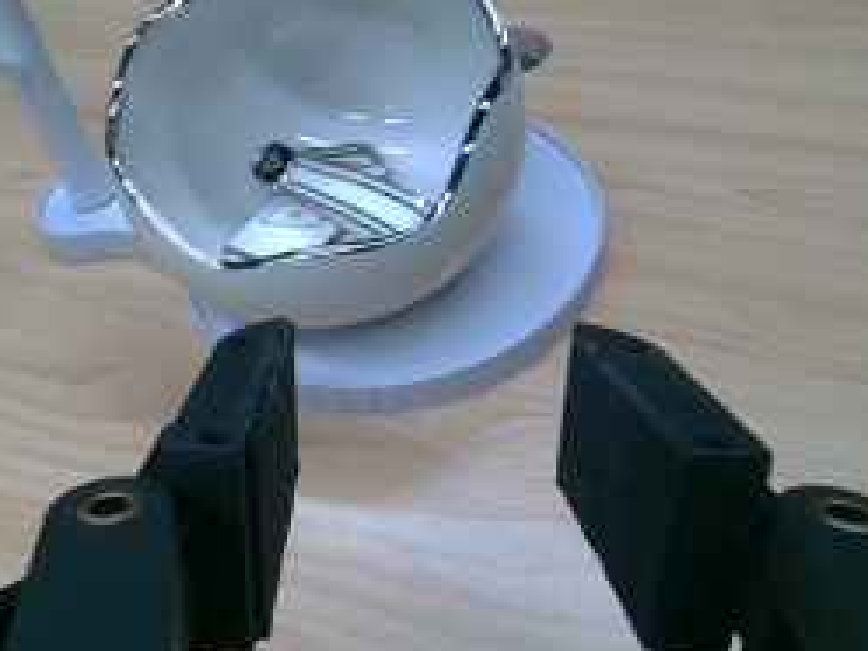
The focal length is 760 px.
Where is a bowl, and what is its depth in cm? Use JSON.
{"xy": [316, 134], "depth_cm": 30.3}
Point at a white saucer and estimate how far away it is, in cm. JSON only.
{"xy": [400, 365], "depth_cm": 25.8}
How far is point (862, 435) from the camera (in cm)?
22.9
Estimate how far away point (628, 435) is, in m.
0.085
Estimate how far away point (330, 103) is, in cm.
30.1
